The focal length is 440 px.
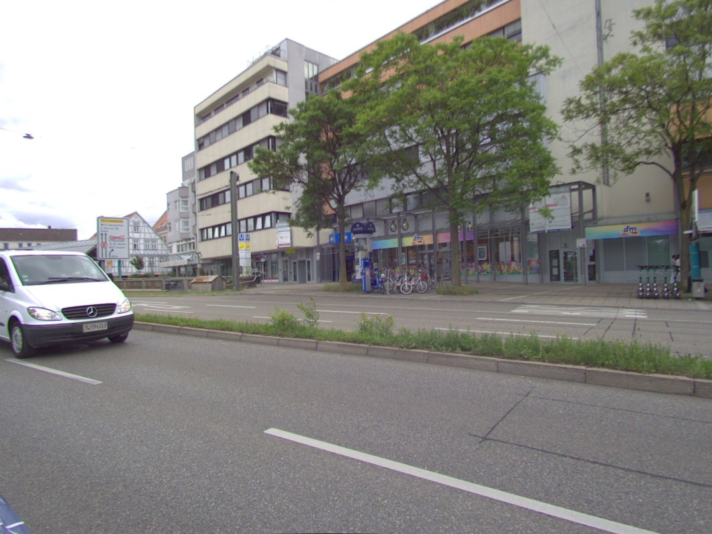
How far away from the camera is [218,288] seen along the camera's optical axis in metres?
30.1

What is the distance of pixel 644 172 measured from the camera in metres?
28.7

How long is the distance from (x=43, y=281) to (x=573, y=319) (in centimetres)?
1341

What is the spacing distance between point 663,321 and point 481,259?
20205mm

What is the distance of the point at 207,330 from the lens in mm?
9087

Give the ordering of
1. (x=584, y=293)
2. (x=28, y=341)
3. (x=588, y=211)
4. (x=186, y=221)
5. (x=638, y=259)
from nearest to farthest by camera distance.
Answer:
(x=28, y=341)
(x=584, y=293)
(x=638, y=259)
(x=588, y=211)
(x=186, y=221)

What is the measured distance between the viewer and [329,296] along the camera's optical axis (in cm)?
2418

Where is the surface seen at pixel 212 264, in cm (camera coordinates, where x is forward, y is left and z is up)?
(5817, 1920, 34)

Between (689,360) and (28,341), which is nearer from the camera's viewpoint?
(689,360)

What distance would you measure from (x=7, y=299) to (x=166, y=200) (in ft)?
211

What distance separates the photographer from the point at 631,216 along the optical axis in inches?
1143

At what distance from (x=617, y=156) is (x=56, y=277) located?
83.9 ft

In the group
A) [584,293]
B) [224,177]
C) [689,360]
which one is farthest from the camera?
[224,177]

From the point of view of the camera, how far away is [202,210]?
188 feet

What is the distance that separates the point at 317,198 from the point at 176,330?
22.1 metres

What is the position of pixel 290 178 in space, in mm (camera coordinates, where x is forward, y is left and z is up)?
(26036, 3875, 5094)

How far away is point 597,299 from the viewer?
62.2ft

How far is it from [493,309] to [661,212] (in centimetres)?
1804

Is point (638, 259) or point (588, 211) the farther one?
point (588, 211)

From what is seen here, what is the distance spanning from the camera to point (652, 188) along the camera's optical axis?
93.4 feet

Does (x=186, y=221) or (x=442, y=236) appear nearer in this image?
(x=442, y=236)

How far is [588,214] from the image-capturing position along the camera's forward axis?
28.7m

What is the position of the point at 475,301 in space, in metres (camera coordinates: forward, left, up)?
(19.48, -5.14, -1.44)
